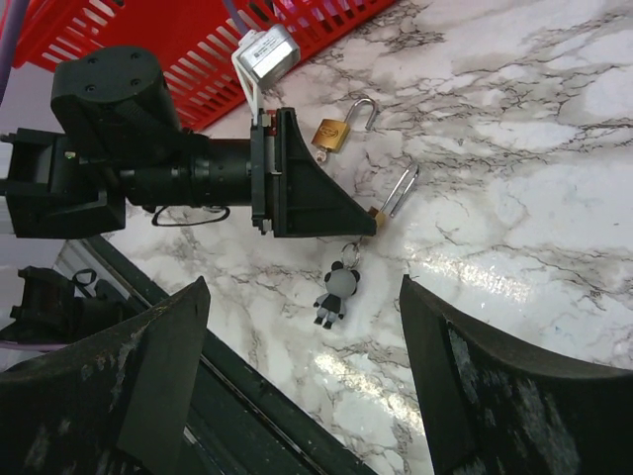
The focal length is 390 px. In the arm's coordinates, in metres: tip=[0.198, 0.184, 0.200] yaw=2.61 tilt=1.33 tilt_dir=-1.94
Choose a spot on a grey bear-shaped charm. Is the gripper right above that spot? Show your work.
Grey bear-shaped charm: pixel (341, 281)
Where the gripper would land: (450, 346)
Offset right in the image ≈ -0.077 m
Offset up in the image ≈ 0.058 m
Image right, in the arm's axes = (cos(yaw), sin(yaw)) = (cos(2.61), sin(2.61)) = (-0.862, 0.507)
Image up, in the arm's axes = (-sin(yaw), cos(yaw)) = (-0.507, -0.862)
Move = offset right × image right + offset up × image up = -0.077 × (-0.862, 0.507) + 0.058 × (-0.507, -0.862) = (0.037, -0.089) m
New position = tip + move = (0.198, 0.184) + (0.037, -0.089) = (0.235, 0.095) m
Length of the move = √(0.037² + (-0.089)²) = 0.096 m
Lined up (within 0.02 m)? 0.096 ≥ 0.02, so no
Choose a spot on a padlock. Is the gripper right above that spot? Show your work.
Padlock: pixel (330, 136)
Where the gripper would land: (450, 346)
Offset right in the image ≈ -0.089 m
Offset up in the image ≈ 0.222 m
Image right, in the arm's axes = (cos(yaw), sin(yaw)) = (cos(2.61), sin(2.61)) = (-0.862, 0.507)
Image up, in the arm's axes = (-sin(yaw), cos(yaw)) = (-0.507, -0.862)
Move = offset right × image right + offset up × image up = -0.089 × (-0.862, 0.507) + 0.222 × (-0.507, -0.862) = (-0.036, -0.236) m
New position = tip + move = (0.198, 0.184) + (-0.036, -0.236) = (0.162, -0.052) m
Length of the move = √((-0.036)² + (-0.236)²) = 0.239 m
Lined up (within 0.02 m)? 0.239 ≥ 0.02, so no
